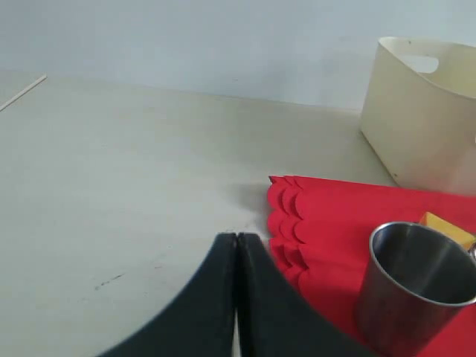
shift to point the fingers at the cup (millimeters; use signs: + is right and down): 129, 106
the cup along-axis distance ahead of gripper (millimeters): 120
